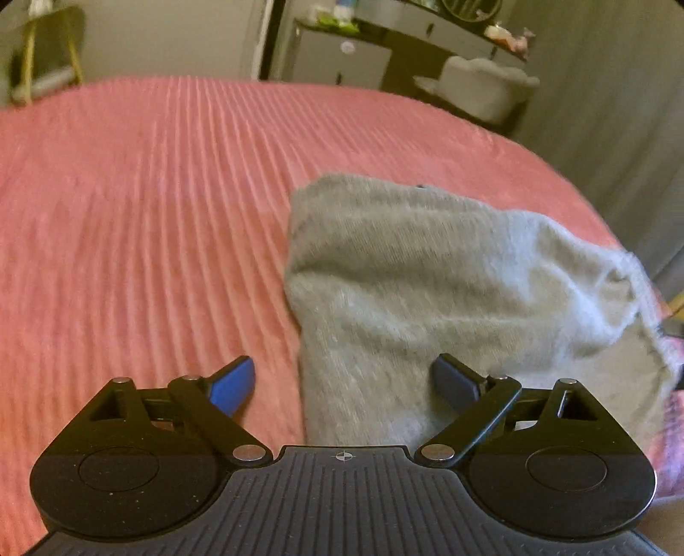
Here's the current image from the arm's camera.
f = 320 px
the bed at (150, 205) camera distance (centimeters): 18.8
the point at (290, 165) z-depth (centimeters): 25.4
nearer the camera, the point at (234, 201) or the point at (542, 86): point at (234, 201)
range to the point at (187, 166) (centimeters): 22.3
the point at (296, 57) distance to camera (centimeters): 107.4
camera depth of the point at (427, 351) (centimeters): 13.6
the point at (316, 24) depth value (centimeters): 106.5
